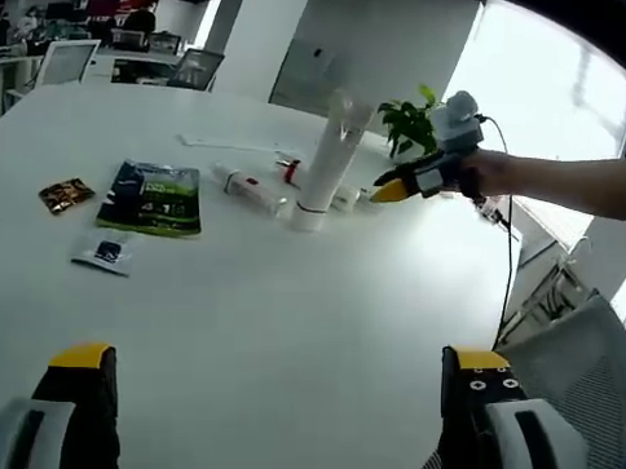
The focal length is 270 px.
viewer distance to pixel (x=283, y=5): 2157 millimeters.
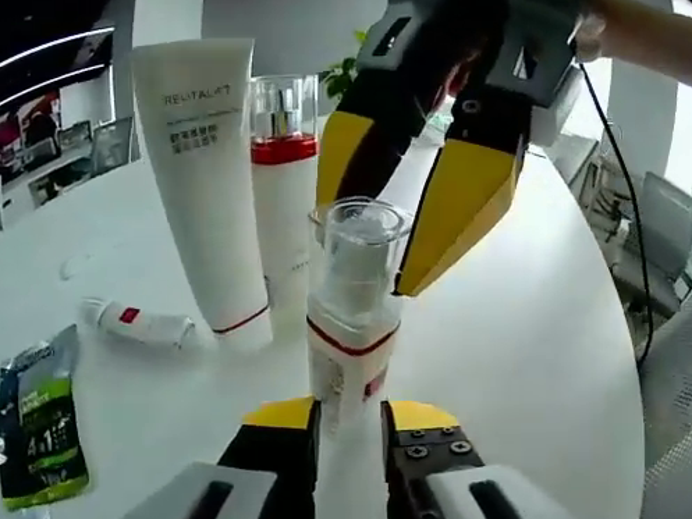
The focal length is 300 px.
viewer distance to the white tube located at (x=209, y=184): 120 millimeters.
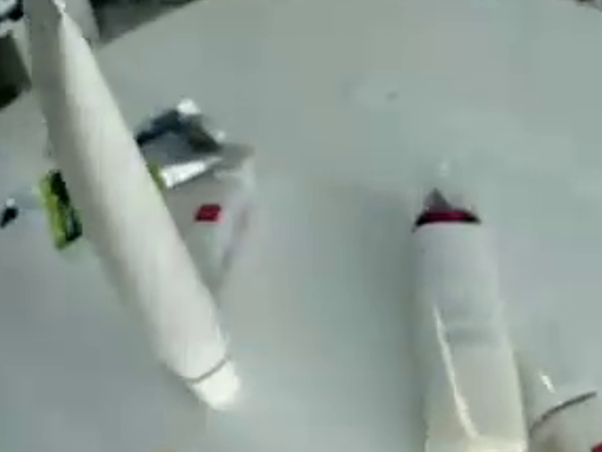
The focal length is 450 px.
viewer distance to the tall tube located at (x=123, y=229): 114 millimeters.
